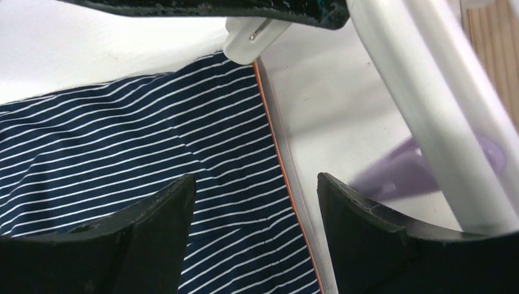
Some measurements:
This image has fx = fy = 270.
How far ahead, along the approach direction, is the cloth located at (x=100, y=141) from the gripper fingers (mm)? 35 millimeters
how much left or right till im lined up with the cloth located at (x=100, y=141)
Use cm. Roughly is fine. 11 centimeters left
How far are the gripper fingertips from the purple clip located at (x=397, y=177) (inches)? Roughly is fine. 4 inches
